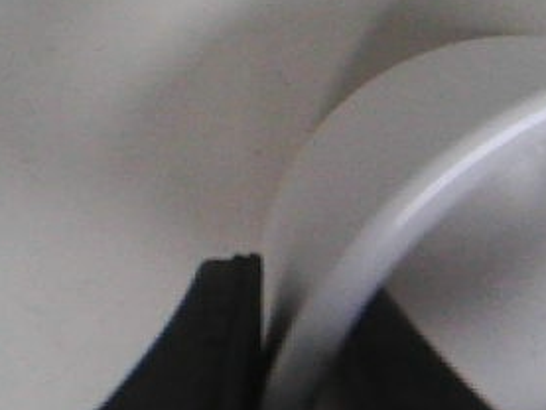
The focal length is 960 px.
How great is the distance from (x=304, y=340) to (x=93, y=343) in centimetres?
9.2

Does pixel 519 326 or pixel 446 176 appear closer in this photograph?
pixel 446 176

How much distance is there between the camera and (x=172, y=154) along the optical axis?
6.99 inches

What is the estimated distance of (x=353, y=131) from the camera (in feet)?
0.517

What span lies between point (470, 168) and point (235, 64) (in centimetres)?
9.2

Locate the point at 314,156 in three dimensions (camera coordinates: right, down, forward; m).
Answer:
(0.007, -0.008, 0.169)

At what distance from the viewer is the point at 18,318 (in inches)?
7.08

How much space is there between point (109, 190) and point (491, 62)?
0.073 meters

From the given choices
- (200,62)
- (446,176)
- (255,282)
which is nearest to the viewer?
(446,176)

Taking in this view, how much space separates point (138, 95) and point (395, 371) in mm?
97

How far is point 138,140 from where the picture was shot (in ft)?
0.581

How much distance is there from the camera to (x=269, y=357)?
103mm

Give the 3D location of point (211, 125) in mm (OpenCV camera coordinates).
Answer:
(-11, -15, 177)

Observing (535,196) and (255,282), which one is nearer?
(255,282)

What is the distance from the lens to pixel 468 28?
17.8 centimetres

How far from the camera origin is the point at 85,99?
17.6 centimetres

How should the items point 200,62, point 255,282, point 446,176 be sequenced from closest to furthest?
point 446,176, point 255,282, point 200,62

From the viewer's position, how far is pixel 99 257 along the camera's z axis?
179 millimetres

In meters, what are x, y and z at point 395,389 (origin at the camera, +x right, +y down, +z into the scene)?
(0.011, 0.016, 0.089)

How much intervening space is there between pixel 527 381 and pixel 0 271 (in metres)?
0.098

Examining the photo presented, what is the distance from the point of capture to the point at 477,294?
181 millimetres
